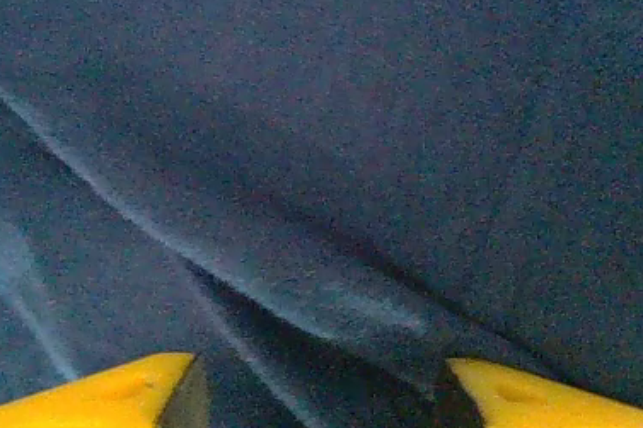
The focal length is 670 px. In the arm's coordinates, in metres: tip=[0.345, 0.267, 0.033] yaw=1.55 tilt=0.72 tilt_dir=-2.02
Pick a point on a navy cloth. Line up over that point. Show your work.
Navy cloth: at (328, 69)
Where the gripper would land: (360, 360)
Offset right in the image ≈ -0.007 m
Offset up in the image ≈ 0.043 m
Image right, in the arm's axes = (cos(yaw), sin(yaw)) = (cos(1.55), sin(1.55)) = (0.021, 1.000)
Image up, in the arm's axes = (-sin(yaw), cos(yaw)) = (-1.000, 0.021)
Move = offset right × image right + offset up × image up = -0.007 × (0.021, 1.000) + 0.043 × (-1.000, 0.021) = (-0.043, -0.006) m
New position = tip + move = (0.345, 0.267) + (-0.043, -0.006) = (0.302, 0.261) m
Distance to move = √((-0.043)² + (-0.006)²) = 0.043 m
Lined up before moving (within 0.02 m)? 0.043 ≥ 0.02, so no
